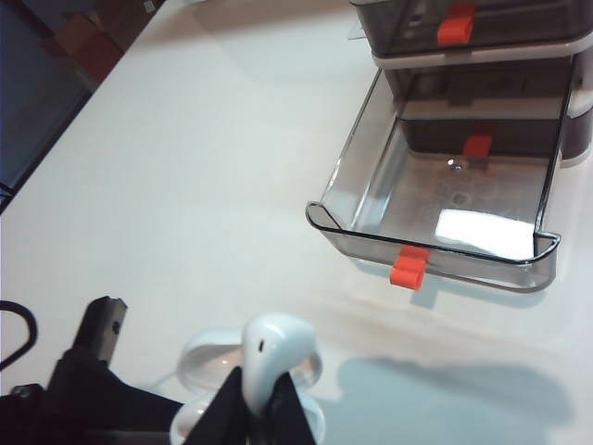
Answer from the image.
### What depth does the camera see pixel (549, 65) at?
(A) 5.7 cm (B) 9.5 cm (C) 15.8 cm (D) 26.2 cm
(D)

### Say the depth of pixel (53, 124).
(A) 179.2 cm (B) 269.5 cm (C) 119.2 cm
(B)

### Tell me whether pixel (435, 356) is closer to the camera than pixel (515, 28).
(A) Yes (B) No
(B)

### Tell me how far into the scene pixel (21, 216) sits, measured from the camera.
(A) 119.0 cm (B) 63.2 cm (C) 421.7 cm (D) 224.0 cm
(B)

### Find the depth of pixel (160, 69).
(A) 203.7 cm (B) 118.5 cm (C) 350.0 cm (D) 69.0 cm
(D)

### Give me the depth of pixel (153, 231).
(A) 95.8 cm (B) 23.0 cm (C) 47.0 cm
(C)

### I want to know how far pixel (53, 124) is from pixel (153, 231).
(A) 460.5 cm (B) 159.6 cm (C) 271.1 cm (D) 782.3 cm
(C)

